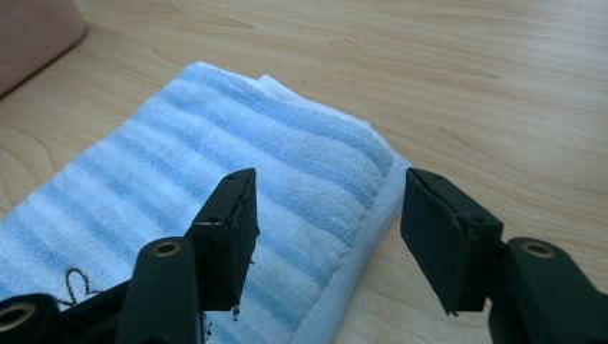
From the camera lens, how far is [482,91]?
7.37 inches

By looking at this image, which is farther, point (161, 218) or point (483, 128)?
point (483, 128)

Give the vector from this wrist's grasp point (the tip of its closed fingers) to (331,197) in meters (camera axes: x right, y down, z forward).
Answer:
(0.003, 0.004, 0.013)

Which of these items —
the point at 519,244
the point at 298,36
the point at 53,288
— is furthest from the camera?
the point at 298,36

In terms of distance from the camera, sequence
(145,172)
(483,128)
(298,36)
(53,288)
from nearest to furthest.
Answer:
(53,288)
(145,172)
(483,128)
(298,36)

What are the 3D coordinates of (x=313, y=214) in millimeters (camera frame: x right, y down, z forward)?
(4, 17, 124)

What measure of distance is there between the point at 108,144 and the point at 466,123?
0.191 m

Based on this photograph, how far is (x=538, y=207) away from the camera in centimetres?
14.3

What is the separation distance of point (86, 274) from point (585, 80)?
28.0 cm

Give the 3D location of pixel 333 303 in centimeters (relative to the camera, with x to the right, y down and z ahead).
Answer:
(1.1, 4.7, 11.0)

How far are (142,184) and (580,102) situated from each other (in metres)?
0.239

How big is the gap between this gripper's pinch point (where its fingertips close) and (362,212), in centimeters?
2.1

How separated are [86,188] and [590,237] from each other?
0.734ft

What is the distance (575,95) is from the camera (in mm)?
181

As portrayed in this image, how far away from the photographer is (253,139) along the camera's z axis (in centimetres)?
15.3

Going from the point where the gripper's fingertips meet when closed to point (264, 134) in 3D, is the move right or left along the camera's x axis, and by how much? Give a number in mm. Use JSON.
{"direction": "left", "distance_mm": 28}

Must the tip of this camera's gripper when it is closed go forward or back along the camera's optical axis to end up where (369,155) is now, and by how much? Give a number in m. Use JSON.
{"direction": "forward", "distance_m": 0.020}

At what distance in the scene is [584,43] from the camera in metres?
0.207

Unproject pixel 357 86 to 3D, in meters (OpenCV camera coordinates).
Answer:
(0.034, -0.053, 0.195)

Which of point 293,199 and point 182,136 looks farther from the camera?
point 182,136

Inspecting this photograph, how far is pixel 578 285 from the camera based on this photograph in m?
0.055

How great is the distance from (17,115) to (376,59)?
0.770 feet

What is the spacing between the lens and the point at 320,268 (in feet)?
0.370

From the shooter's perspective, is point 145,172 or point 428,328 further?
point 145,172

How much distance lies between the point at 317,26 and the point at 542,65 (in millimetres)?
153

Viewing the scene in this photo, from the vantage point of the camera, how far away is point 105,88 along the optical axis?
0.208m

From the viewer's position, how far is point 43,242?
0.416ft
